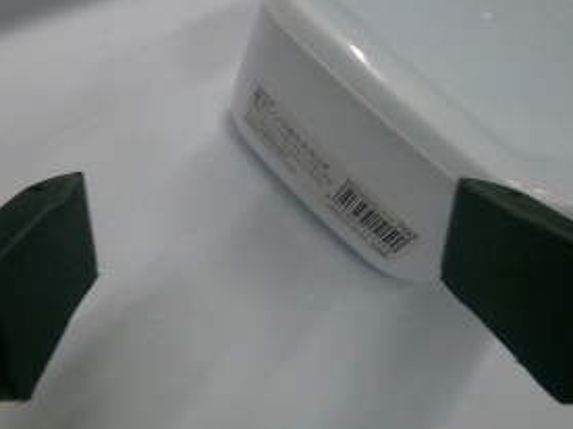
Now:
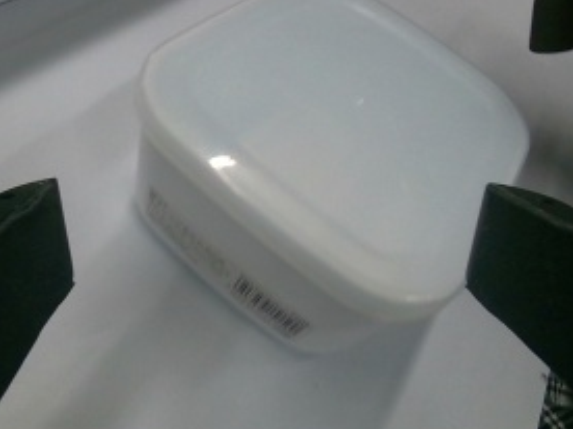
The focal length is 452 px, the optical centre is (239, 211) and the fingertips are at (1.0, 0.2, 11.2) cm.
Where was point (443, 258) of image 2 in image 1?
out of view
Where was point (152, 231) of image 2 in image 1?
[245, 142]
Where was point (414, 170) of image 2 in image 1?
[547, 87]
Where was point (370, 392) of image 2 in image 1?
[463, 331]
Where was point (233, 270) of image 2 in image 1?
[339, 175]
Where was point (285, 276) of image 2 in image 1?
[403, 174]
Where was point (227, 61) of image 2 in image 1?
out of view
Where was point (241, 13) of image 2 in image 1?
out of view
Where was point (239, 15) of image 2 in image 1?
out of view
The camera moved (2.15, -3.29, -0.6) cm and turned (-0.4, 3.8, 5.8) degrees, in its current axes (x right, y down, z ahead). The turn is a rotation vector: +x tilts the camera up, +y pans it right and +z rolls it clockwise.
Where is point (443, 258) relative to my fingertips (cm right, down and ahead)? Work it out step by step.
In image 1: out of view, so can't triangulate
Estimated depth ≈ 12.3 cm
Right of the camera = (x - centre x) × depth / focal length = (443 - 239) × 12.3 / 452 = 5.6 cm
Down from the camera = (y - centre y) × depth / focal length = (258 - 211) × 12.3 / 452 = 1.3 cm
Offset = (right, down, depth) - fingertips = (5.6, 1.3, 12.3) - (1.0, 0.2, 11.2) = (4.6, 1.1, 1.1) cm
Between the fingers? maybe
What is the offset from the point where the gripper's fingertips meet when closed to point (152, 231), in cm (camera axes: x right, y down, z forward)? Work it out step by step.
In image 1: (245, 142)
Lens distortion: small
Without the rotation = (245, 142) rotated by (0.4, -3.8, -5.8) degrees = (208, 140)
Shift in y = 140 - 231 = -91 px
Pixels from centre = 140 - 211 = -71 px
Depth = (focal length × move down - pixels from centre × move ahead) / shift = (452 × (-3.29) - (-71) × (-0.6)) / (-91) = (-1487.08 - 42.6) / (-91) = -1529.68 / (-91) = 16.8 cm
Right of the camera = (x - centre x) × depth / focal length = (152 - 239) × 16.8 / 452 = -3.2 cm
Down from the camera = (y - centre y) × depth / focal length = (231 - 211) × 16.8 / 452 = 0.7 cm
Offset = (right, down, depth) - fingertips = (-3.2, 0.7, 16.8) - (1.0, 0.2, 11.2) = (-4.2, 0.5, 5.6) cm
Between the fingers? no
